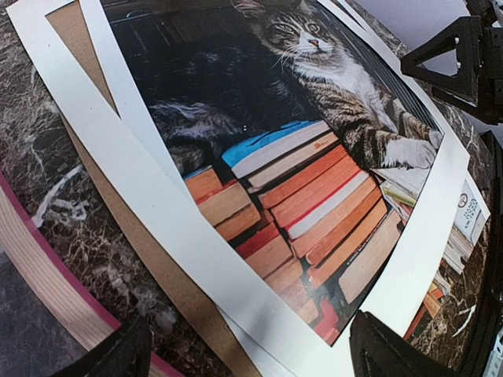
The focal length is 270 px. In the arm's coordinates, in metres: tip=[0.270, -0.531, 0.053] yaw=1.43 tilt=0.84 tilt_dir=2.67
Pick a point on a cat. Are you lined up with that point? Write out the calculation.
Cat: at (338, 86)
Where the gripper would land if lowered vertically: (229, 322)
Error right in the picture ~ 0.089 m
Error up in the picture ~ 0.167 m
Picture right, in the arm's axes = (cos(yaw), sin(yaw)) = (cos(1.43), sin(1.43)) = (0.140, 0.990)
Picture up, in the arm's axes = (-sin(yaw), cos(yaw)) = (-0.990, 0.140)
Move = error right * picture right + error up * picture up = 0.089 * (0.140, 0.990) + 0.167 * (-0.990, 0.140) = (-0.153, 0.111) m
New position = tip + move = (0.270, -0.531) + (-0.153, 0.111) = (0.117, -0.420) m
Length of the move = sqrt((-0.153)**2 + 0.111**2) = 0.189 m
Lined up (within 0.02 m)? 0.189 >= 0.02, so no
